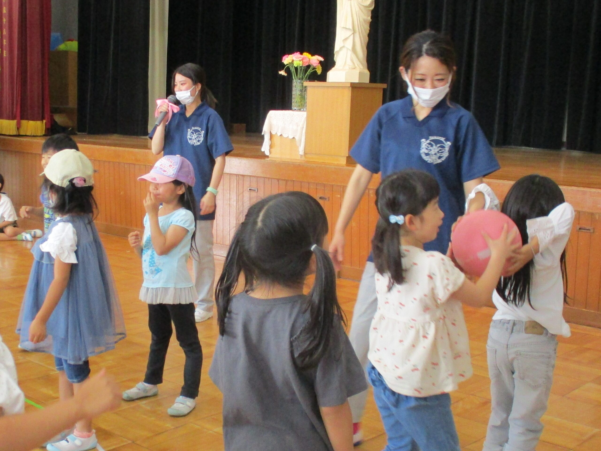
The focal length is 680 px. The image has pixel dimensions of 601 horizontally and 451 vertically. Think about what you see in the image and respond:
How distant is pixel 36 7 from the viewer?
7641mm

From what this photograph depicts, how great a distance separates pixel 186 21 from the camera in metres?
9.48

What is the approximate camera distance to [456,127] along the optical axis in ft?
6.66

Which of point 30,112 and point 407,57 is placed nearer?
point 407,57

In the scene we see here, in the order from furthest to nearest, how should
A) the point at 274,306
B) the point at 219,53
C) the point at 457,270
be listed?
the point at 219,53, the point at 457,270, the point at 274,306

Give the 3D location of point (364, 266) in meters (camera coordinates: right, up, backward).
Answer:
(0.42, -0.27, -4.50)

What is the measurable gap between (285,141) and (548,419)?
3.23 m

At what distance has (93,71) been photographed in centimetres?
872

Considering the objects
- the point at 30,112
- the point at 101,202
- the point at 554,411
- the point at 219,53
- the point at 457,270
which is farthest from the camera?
the point at 219,53

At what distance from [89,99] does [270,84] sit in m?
2.90

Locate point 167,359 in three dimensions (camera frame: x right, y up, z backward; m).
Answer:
(-0.60, -0.60, -3.07)

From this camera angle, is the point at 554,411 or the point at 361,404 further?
the point at 554,411

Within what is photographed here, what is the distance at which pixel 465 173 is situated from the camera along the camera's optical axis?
2033 mm

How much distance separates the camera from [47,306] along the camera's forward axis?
2080 millimetres

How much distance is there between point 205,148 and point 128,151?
2508 mm

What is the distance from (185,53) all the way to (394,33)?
114 inches

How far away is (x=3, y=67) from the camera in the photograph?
7.59 meters

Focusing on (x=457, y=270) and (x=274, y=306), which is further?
(x=457, y=270)

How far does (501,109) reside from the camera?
8.27m

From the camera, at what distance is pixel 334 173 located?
4.60 m

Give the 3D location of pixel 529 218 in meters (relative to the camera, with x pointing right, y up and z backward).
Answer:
(0.58, 0.02, -1.74)

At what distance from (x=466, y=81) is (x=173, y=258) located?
22.6ft

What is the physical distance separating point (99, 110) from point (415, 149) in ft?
24.4
